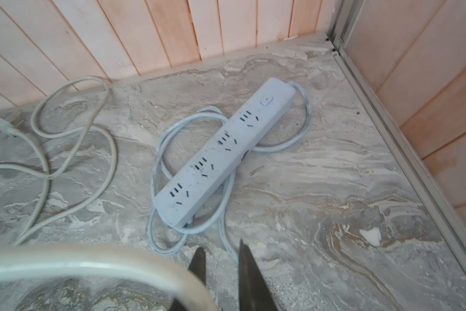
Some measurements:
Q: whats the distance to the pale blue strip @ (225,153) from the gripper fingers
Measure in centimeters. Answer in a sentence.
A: The pale blue strip @ (225,153) is located 16.2 centimeters from the end effector's fingertips.
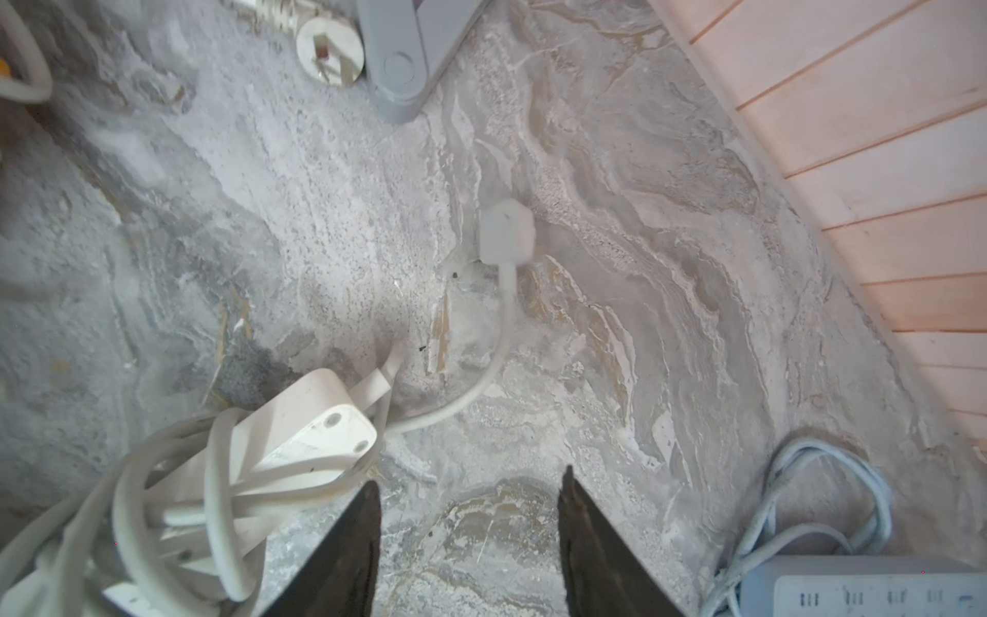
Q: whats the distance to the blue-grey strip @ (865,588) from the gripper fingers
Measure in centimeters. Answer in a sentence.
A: The blue-grey strip @ (865,588) is located 35.6 centimeters from the end effector's fingertips.
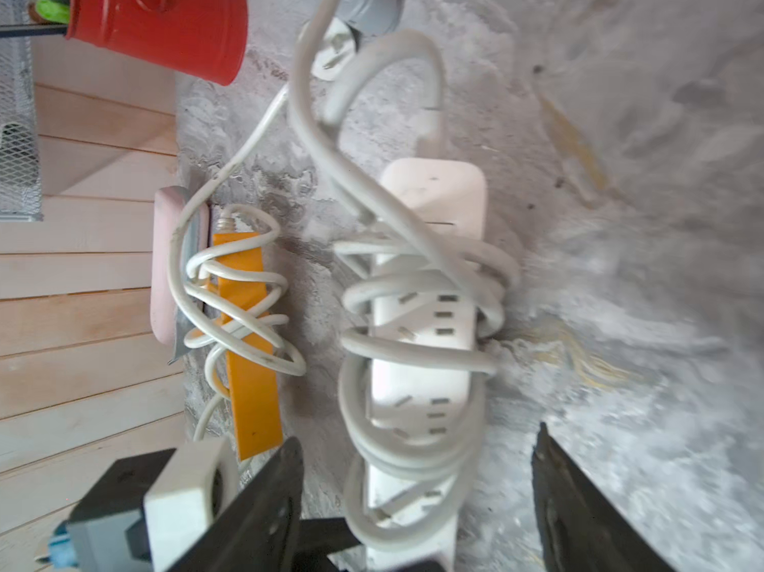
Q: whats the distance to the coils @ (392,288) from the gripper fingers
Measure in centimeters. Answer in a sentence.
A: The coils @ (392,288) is located 5.1 centimeters from the end effector's fingertips.
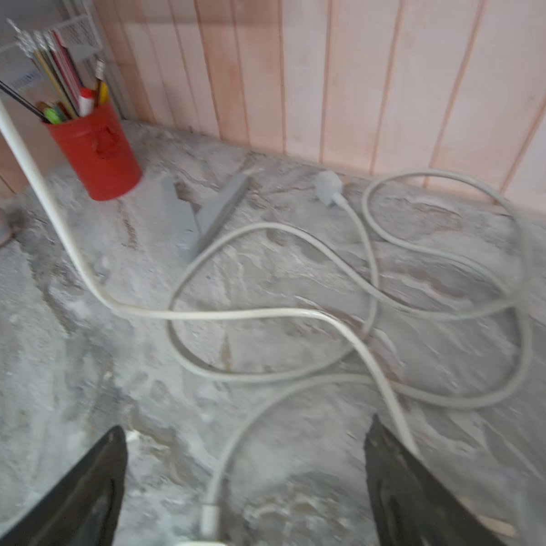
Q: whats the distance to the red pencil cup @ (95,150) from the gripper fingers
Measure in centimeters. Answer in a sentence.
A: The red pencil cup @ (95,150) is located 43.3 centimeters from the end effector's fingertips.
